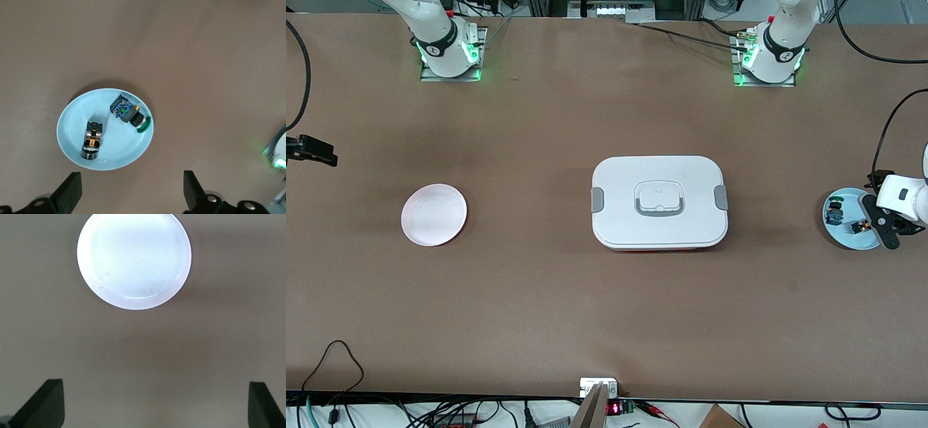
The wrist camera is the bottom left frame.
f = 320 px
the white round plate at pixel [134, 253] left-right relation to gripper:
Left
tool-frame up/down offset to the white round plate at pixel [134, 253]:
Up: 53 millimeters
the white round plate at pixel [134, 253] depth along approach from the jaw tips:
372 millimeters
